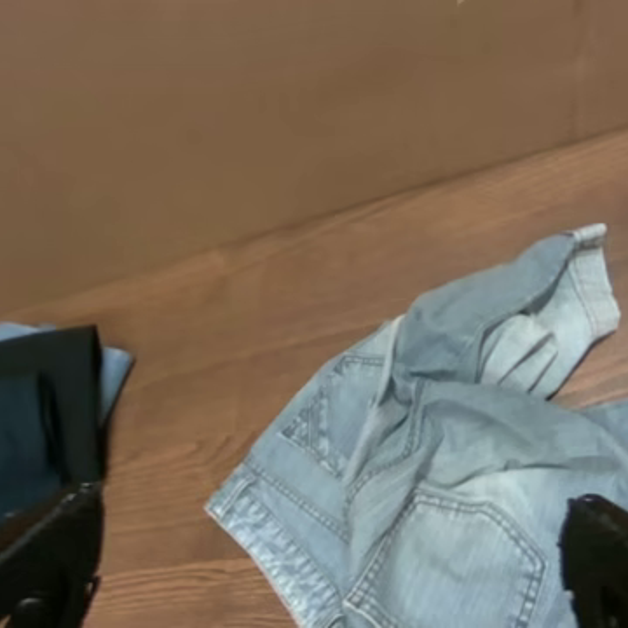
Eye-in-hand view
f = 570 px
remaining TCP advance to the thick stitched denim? 25.3 centimetres
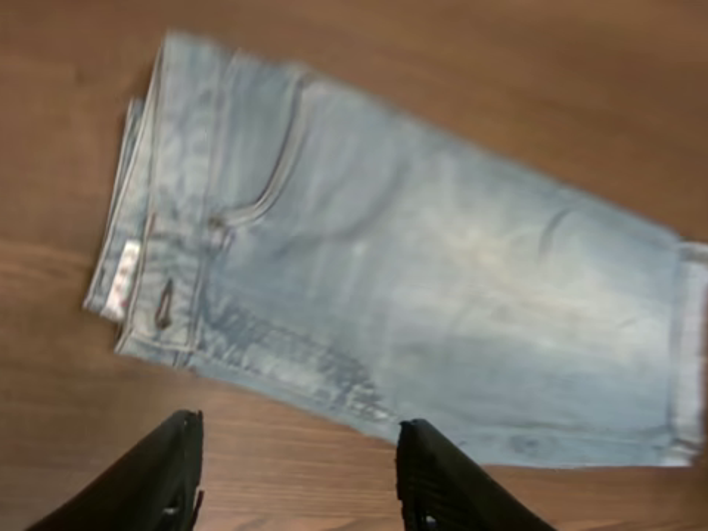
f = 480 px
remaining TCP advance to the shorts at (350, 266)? 25.8 centimetres
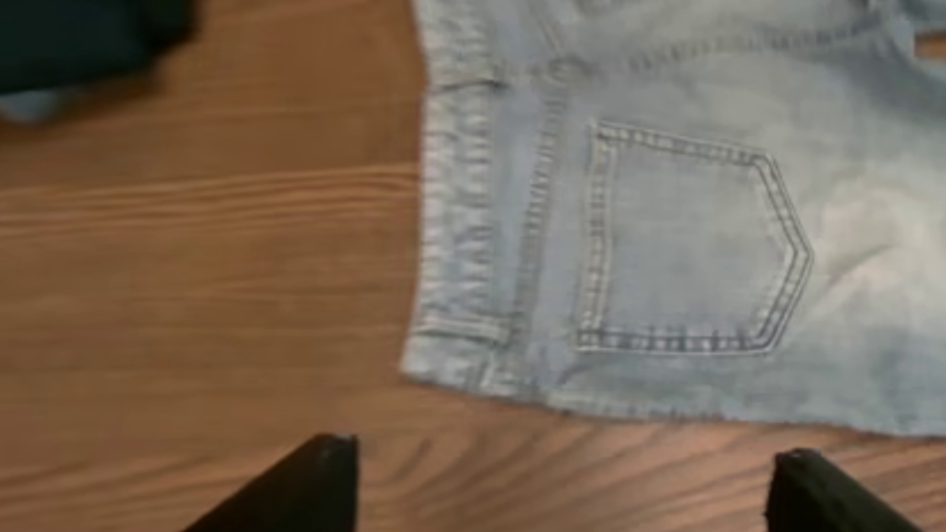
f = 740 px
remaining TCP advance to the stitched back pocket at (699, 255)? 30.4 centimetres
